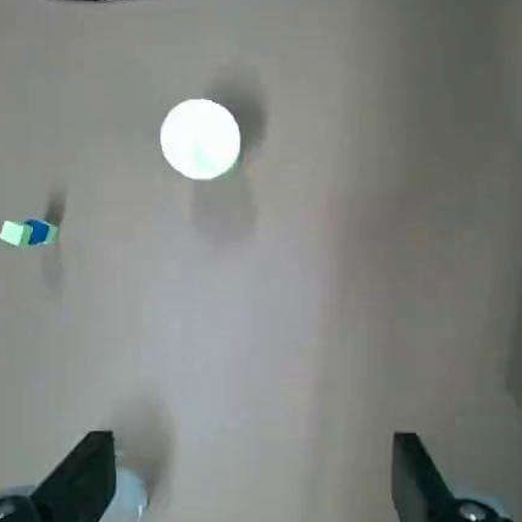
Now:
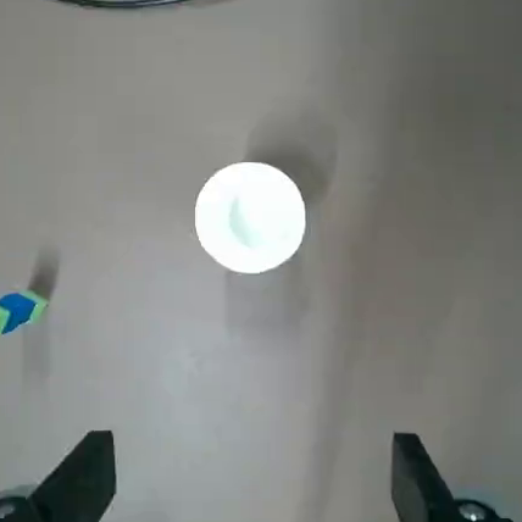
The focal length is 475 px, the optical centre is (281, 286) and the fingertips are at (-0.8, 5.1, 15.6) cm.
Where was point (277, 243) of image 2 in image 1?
[222, 156]
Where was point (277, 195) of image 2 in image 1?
[218, 121]
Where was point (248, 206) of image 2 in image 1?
[198, 130]
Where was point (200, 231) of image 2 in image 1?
[166, 150]
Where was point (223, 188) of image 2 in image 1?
[180, 118]
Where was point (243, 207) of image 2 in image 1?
[195, 131]
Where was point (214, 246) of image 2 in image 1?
[176, 162]
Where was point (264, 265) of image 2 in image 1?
[213, 172]
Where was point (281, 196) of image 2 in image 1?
[220, 122]
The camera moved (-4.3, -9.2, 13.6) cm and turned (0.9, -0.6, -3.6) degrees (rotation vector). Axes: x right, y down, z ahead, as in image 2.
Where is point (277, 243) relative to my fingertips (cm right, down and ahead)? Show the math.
In image 1: (222, 156)
Lens distortion: small
With the camera's turn undone = (222, 156) rotated by (-0.9, 0.6, 3.6) degrees = (235, 161)
Disparity in y = 161 - 243 = -82 px
Pixels from centre = 161 - 286 = -125 px
Depth = (focal length * move down - pixels from centre * move ahead) / disparity = (475 * (-9.2) - (-125) * 13.6) / (-82) = (-4370 - (-1700)) / (-82) = -2670 / (-82) = 32.6 cm
Right of the camera = (x - centre x) * depth / focal length = (277 - 281) * 32.6 / 475 = -0.3 cm
Down from the camera = (y - centre y) * depth / focal length = (243 - 286) * 32.6 / 475 = -3.0 cm
From the fingertips = (right, down, depth) - fingertips = (-0.3, -3.0, 32.6) - (-0.8, 5.1, 15.6) = (0.5, -8.1, 17.0) cm
Between the fingers? no
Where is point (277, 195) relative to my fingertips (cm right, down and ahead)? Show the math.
In image 1: (218, 121)
Lens distortion: small
With the camera's turn undone = (218, 121) rotated by (-0.9, 0.6, 3.6) degrees = (234, 126)
Disparity in y = 126 - 195 = -69 px
Pixels from centre = 126 - 286 = -160 px
Depth = (focal length * move down - pixels from centre * move ahead) / disparity = (475 * (-9.2) - (-160) * 13.6) / (-69) = (-4370 - (-2176)) / (-69) = -2194 / (-69) = 31.8 cm
Right of the camera = (x - centre x) * depth / focal length = (277 - 281) * 31.8 / 475 = -0.3 cm
Down from the camera = (y - centre y) * depth / focal length = (195 - 286) * 31.8 / 475 = -6.1 cm
From the fingertips = (right, down, depth) - fingertips = (-0.3, -6.1, 31.8) - (-0.8, 5.1, 15.6) = (0.5, -11.2, 16.2) cm
Between the fingers? no
